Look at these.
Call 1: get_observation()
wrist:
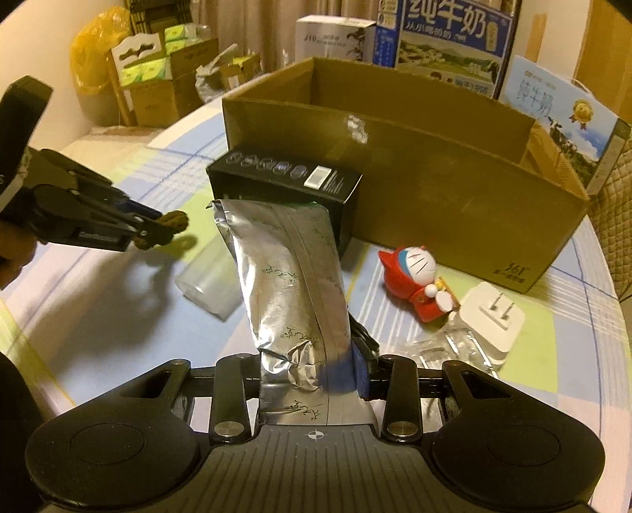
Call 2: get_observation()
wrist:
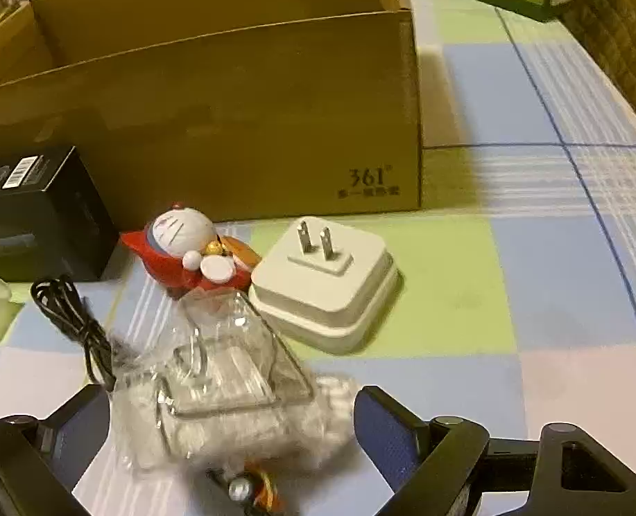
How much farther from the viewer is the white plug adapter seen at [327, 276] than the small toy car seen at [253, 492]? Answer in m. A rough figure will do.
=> 0.07 m
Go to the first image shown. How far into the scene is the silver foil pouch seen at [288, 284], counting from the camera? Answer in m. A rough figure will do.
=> 0.12 m
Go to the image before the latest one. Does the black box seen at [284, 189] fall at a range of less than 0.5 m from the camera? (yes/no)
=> yes
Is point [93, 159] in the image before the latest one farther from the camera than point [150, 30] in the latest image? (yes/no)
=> yes
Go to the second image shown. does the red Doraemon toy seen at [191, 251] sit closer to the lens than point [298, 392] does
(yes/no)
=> no
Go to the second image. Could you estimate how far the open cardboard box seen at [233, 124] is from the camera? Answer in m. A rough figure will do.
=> 0.27 m
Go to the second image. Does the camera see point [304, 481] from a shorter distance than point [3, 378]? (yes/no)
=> yes
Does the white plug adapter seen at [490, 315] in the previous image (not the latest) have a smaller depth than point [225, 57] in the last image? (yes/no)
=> yes
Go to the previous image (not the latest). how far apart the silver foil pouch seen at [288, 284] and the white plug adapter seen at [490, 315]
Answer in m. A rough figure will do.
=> 0.17 m
